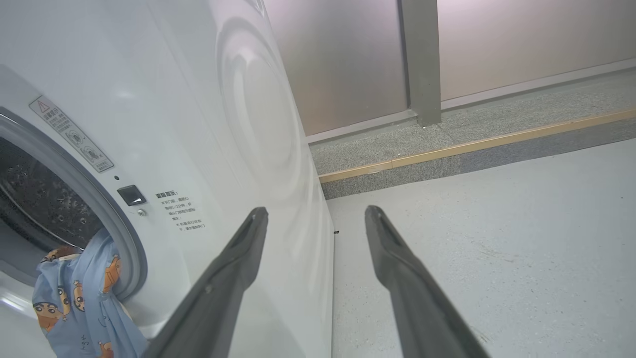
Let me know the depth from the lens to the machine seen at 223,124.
10.7 in
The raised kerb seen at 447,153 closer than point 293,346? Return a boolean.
false
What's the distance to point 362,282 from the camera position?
25.1 in
